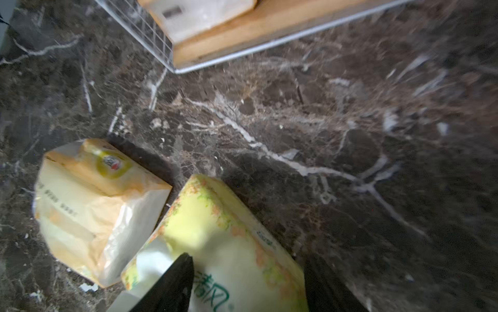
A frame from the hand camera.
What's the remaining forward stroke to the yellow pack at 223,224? 1.4 cm.
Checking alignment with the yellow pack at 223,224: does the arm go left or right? Left.
